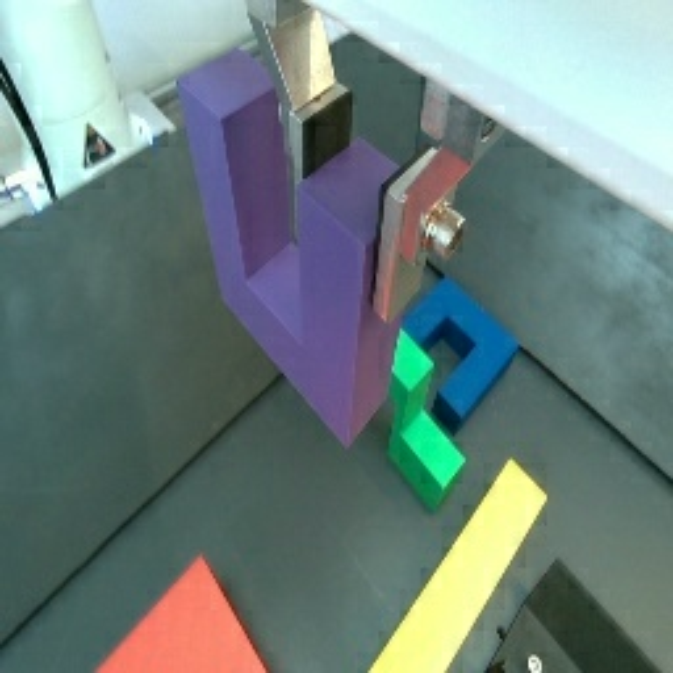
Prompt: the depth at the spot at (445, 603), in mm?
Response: Approx. 308 millimeters

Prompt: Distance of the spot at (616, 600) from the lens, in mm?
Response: Approx. 343 millimeters

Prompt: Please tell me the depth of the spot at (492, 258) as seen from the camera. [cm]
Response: Approx. 47.1 centimeters

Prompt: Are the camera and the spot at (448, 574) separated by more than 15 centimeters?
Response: Yep

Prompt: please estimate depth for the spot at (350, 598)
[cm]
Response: Approx. 34.4 centimeters

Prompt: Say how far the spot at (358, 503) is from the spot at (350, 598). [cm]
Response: Approx. 6.2 centimeters

